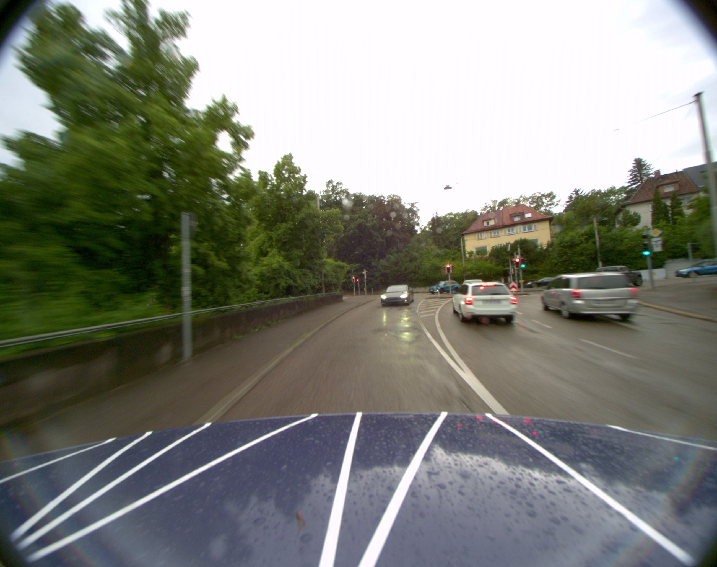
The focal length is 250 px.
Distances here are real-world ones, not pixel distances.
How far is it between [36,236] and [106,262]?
1.22 metres

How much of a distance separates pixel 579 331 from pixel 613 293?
1.45m

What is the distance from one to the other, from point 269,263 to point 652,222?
169 feet

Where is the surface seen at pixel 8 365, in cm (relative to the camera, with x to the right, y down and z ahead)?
(-413, 93, 296)

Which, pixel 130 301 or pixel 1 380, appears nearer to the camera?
pixel 1 380

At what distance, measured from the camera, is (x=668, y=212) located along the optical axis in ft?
114

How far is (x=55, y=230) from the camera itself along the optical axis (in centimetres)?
493

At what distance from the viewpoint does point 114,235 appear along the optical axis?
6822 mm

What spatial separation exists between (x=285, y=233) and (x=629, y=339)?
1512cm

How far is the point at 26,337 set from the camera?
332 centimetres

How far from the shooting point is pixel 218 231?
8658 mm

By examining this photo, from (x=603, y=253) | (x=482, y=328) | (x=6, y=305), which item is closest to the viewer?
(x=6, y=305)

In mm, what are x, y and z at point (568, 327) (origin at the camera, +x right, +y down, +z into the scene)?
(7198, 1425, 8690)

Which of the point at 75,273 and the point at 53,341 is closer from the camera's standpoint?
the point at 53,341

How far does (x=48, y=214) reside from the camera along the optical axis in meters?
4.73

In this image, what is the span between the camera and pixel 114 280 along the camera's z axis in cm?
617

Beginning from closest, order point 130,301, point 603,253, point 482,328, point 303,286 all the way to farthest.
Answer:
point 130,301 → point 482,328 → point 303,286 → point 603,253

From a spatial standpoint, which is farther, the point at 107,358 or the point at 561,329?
the point at 561,329

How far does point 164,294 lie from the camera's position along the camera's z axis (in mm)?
7178

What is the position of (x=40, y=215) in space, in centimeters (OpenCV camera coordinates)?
(-586, -130, 461)

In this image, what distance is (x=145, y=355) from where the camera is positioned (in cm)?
438

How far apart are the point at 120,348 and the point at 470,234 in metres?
57.9

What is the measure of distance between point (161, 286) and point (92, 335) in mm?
3542
